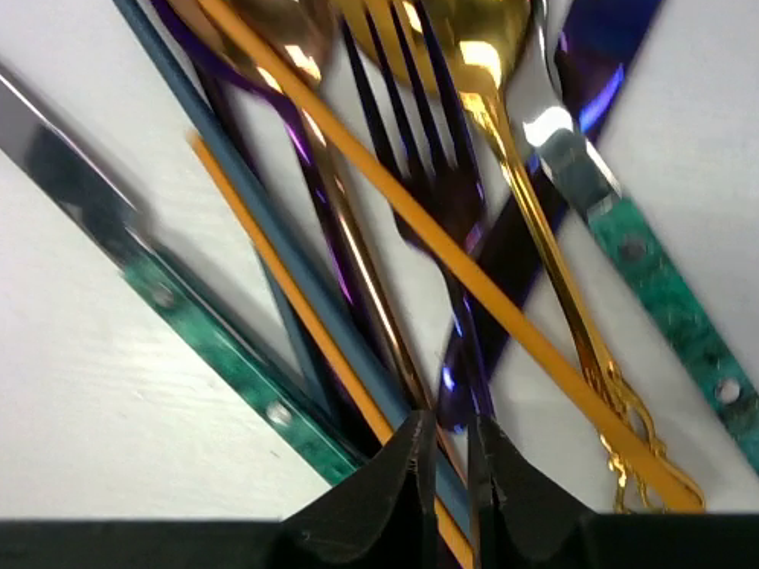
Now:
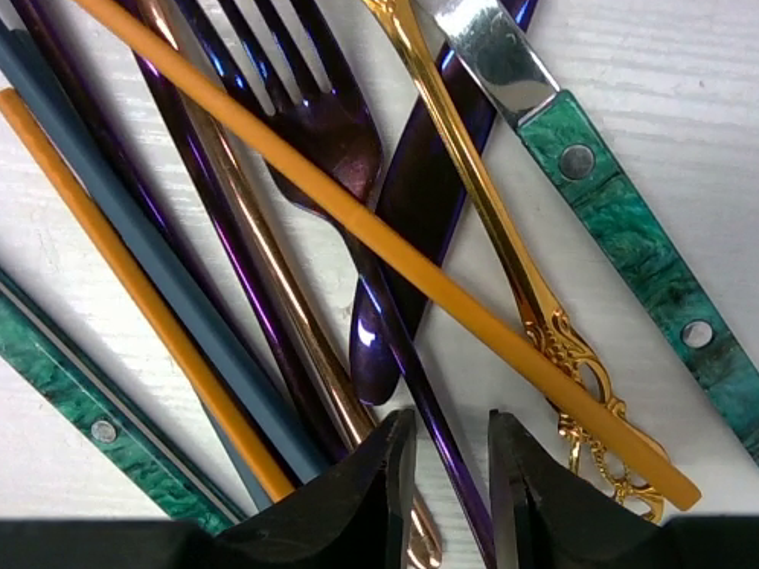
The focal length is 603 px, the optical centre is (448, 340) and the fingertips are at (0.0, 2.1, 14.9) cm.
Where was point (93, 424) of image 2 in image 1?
[271, 408]
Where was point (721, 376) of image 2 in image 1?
[747, 427]
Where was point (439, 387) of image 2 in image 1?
[509, 425]
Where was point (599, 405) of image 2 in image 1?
[643, 444]
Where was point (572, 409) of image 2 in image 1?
[618, 445]
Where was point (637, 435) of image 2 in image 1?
[672, 471]
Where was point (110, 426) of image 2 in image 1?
[286, 410]
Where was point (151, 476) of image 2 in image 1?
[320, 454]
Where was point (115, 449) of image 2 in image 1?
[289, 430]
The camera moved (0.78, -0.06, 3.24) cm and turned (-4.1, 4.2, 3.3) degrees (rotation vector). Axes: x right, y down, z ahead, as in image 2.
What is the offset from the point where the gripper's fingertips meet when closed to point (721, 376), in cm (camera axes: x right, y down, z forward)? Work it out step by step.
In image 1: (747, 427)
Lens distortion: small
Corrected for the turn = (747, 427) rotated by (4.1, -4.2, -3.3) degrees = (695, 366)
Parallax in x = 695 − 721 = -26 px
Pixels from centre = 695 − 448 = 247 px
Depth = (focal length × move right − pixels from centre × move ahead) / parallax = (603 × 0.78 − 247 × 3.24) / (-26) = (470.34 − 800.28) / (-26) = -329.94 / (-26) = 12.7 cm
Right of the camera = (x − centre x) × depth / focal length = (721 − 448) × 12.7 / 603 = 5.7 cm
Down from the camera = (y − centre y) × depth / focal length = (376 − 340) × 12.7 / 603 = 0.8 cm
Offset = (right, down, depth) − fingertips = (5.7, 0.8, 12.7) − (0.0, 2.1, 14.9) = (5.7, -1.3, -2.2) cm
Is that point where the fingertips would close? no
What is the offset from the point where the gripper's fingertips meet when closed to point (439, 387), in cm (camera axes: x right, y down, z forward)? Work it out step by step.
In image 1: (509, 425)
Lens distortion: small
Corrected for the turn = (509, 425) rotated by (4.1, -4.2, -3.3) degrees = (468, 379)
Parallax in x = 468 − 439 = 29 px
Pixels from centre = 468 − 448 = 20 px
Depth = (focal length × move right − pixels from centre × move ahead) / parallax = (603 × 0.78 − 20 × 3.24) / 29 = (470.34 − 64.8) / 29 = 405.54 / 29 = 14.0 cm
Right of the camera = (x − centre x) × depth / focal length = (439 − 448) × 14.0 / 603 = -0.2 cm
Down from the camera = (y − centre y) × depth / focal length = (387 − 340) × 14.0 / 603 = 1.1 cm
Offset = (right, down, depth) − fingertips = (-0.2, 1.1, 14.0) − (0.0, 2.1, 14.9) = (-0.2, -1.0, -0.9) cm
Is that point where the fingertips would close? maybe
